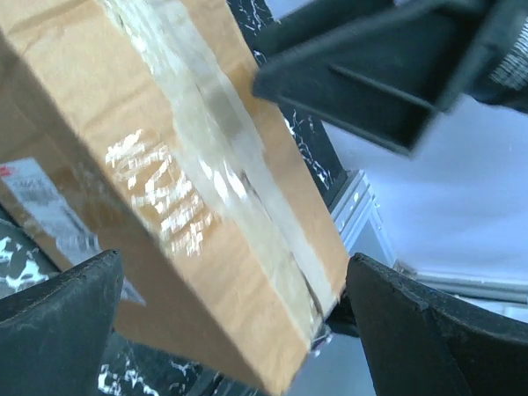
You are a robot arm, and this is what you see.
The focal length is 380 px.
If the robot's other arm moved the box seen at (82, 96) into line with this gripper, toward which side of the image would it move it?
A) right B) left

A

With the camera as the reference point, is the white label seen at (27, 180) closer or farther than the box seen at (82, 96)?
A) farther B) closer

A

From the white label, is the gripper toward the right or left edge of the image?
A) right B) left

A

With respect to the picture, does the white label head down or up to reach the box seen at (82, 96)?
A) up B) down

A

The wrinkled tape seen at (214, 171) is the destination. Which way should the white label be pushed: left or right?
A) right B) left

A

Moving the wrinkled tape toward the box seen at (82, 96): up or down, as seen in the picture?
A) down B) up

B

